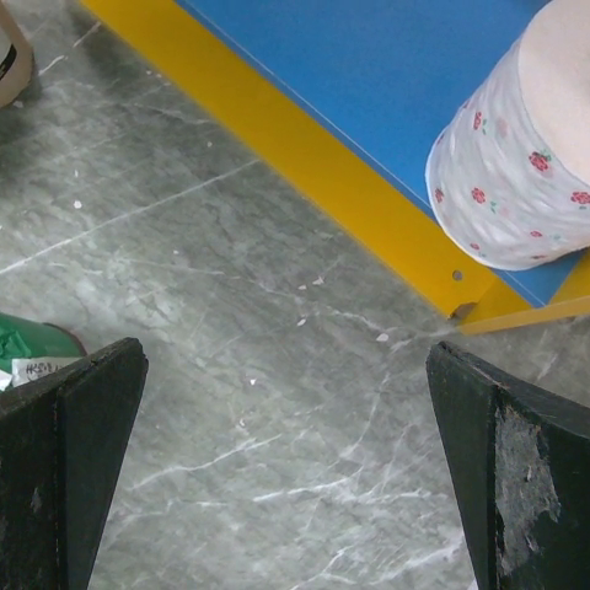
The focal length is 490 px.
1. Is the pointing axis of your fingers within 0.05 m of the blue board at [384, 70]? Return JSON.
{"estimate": false}
